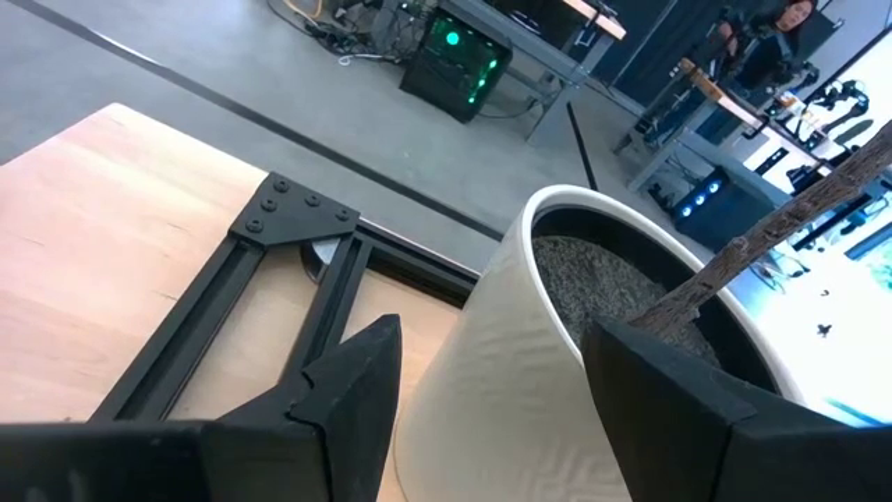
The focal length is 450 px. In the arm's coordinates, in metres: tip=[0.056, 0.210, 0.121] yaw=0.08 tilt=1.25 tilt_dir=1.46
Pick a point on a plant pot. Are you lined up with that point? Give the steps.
Plant pot: at (519, 370)
Going straight down, the gripper lands: below the image
Error right in the image ≈ 0.023 m
Error up in the image ≈ 0.009 m
Image right, in the arm's axes = (cos(yaw), sin(yaw)) = (cos(0.08), sin(0.08)) = (0.997, 0.080)
Image up, in the arm's axes = (-sin(yaw), cos(yaw)) = (-0.080, 0.997)
Move = error right × image right + error up × image up = 0.023 × (0.997, 0.080) + 0.009 × (-0.080, 0.997) = (0.022, 0.011) m
Target = tip + move = (0.056, 0.210) + (0.022, 0.011) = (0.078, 0.221) m
Length of the move = √(0.022² + 0.011²) = 0.025 m
Lined up (within 0.02 m)? 0.025 ≥ 0.02, so no
